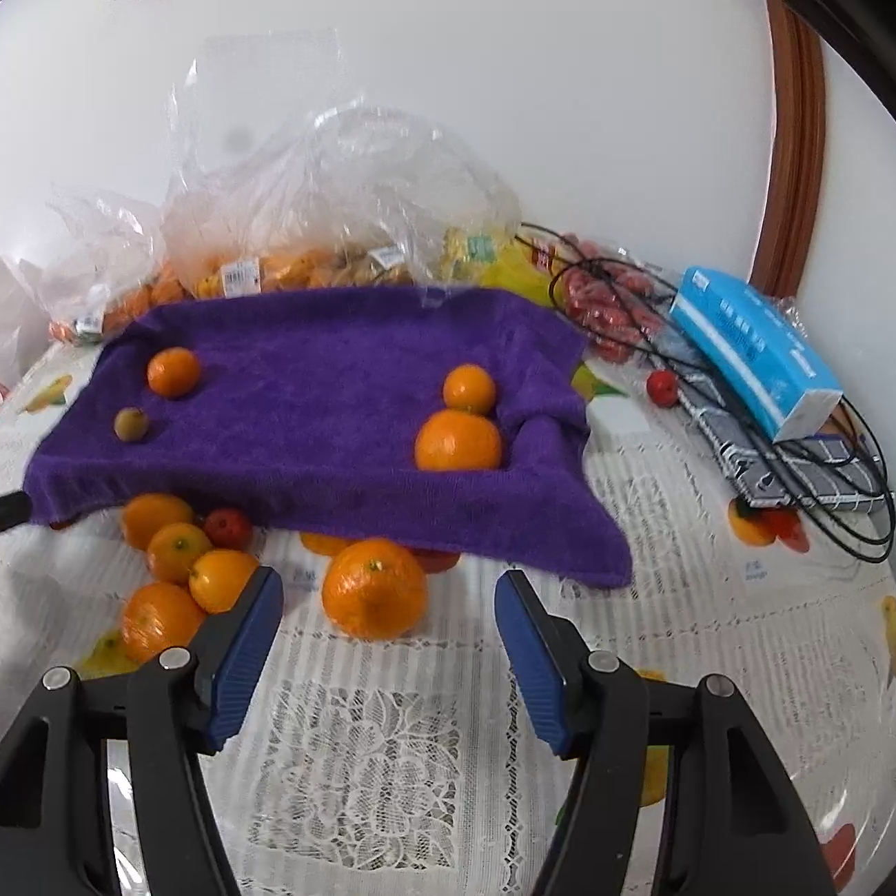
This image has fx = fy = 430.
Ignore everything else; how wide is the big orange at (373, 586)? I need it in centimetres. Best guess: 4.2 centimetres.
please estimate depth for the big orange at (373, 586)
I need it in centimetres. I'd estimate 15.2 centimetres.
